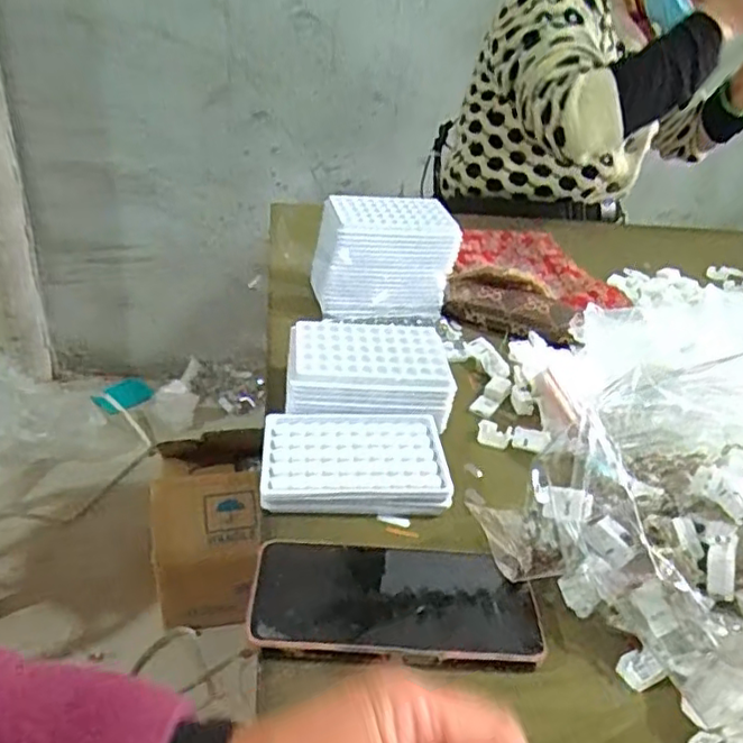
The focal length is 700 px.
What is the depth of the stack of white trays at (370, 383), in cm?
56.5
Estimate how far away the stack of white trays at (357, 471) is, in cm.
50.1
